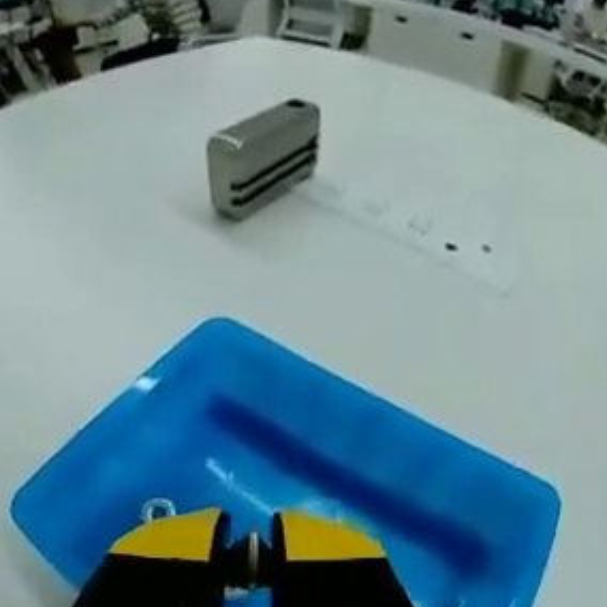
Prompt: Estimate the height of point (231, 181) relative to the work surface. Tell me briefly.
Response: It's 0.04m up.

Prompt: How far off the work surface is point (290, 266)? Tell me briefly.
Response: Its height is 0.00m.

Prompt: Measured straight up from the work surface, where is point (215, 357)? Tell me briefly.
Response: Its height is 0.04m.

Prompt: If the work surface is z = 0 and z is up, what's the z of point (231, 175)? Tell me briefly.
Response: It's 0.04m up.

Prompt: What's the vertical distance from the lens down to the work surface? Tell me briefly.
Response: The camera is at 0.19m.

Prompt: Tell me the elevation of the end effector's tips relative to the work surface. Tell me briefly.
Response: The tips are 0.06m up.

